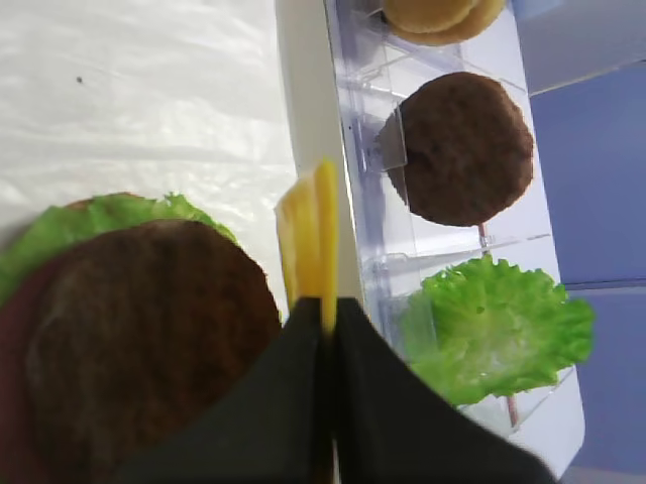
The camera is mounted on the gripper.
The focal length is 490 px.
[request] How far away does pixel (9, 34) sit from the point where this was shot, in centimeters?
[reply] about 16.5 centimeters
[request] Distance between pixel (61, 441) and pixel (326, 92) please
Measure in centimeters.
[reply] about 19.2 centimeters
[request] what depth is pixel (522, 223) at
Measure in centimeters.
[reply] about 50.8 centimeters
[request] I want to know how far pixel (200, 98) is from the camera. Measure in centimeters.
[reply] about 22.0 centimeters
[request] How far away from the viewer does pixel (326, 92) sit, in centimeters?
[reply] about 25.7 centimeters
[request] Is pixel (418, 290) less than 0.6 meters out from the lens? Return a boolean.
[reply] true
